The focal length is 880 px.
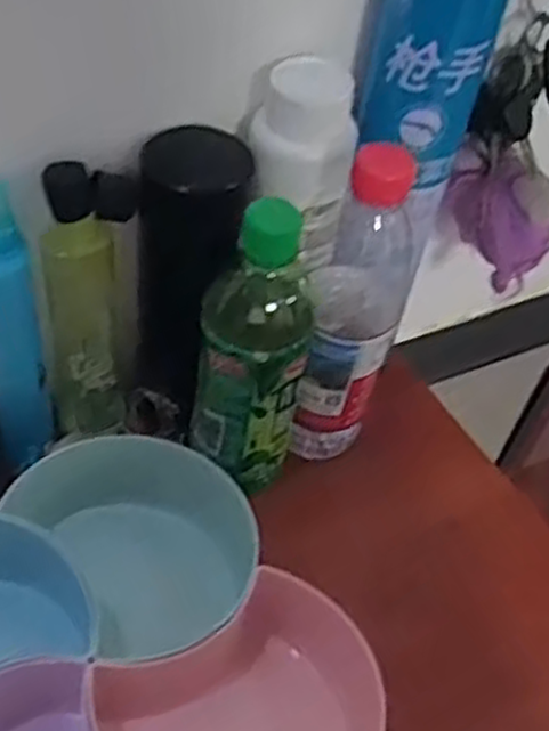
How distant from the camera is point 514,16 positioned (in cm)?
59.6

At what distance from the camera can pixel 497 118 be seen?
61.4 centimetres

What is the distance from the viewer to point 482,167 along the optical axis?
0.640 metres

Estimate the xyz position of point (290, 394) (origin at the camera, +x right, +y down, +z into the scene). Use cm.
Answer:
(0.9, 1.8, 53.9)

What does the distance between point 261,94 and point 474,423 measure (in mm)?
642

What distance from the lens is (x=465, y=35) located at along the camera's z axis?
1.667 feet

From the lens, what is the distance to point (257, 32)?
0.549m

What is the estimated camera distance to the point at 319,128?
1.683ft

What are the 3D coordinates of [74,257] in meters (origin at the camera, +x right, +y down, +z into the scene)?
(-0.113, -0.061, 0.498)

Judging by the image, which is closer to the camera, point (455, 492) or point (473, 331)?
point (455, 492)

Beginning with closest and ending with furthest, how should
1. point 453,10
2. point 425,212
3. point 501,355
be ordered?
point 453,10 → point 425,212 → point 501,355

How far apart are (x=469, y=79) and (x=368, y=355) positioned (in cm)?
16.1

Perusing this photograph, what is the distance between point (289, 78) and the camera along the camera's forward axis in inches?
19.93

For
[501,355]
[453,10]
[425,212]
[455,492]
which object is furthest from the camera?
[501,355]

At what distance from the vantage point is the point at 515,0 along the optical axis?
1.976 ft

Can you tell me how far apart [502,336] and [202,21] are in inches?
21.46

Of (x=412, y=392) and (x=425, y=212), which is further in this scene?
(x=412, y=392)

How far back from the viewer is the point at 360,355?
551mm

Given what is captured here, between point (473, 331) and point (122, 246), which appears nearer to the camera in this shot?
point (122, 246)

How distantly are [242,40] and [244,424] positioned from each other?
0.230 metres

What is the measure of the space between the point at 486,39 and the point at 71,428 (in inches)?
13.55

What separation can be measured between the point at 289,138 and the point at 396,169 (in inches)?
2.83

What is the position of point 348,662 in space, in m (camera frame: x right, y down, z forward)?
(0.040, 0.157, 0.457)
